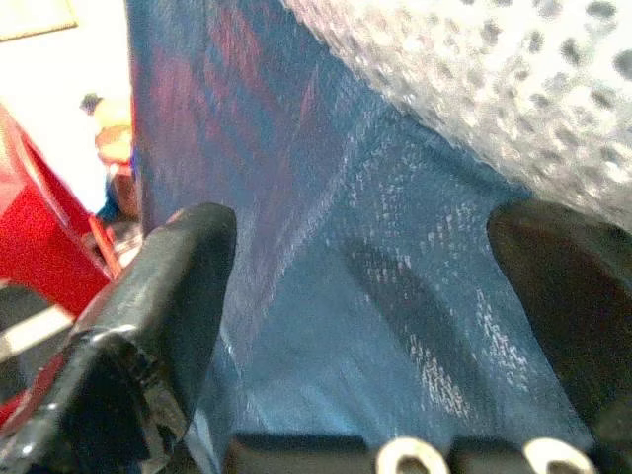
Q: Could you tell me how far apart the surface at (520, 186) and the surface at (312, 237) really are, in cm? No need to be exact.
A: approx 12 centimeters
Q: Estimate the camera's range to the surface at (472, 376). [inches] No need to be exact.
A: Maybe 6 inches.
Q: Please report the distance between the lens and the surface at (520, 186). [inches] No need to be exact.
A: Approximately 4 inches.
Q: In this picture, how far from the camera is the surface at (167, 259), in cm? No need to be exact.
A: Approximately 7 centimeters.
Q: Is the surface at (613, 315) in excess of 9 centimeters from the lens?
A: no
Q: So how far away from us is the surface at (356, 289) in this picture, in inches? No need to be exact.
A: Roughly 8 inches.
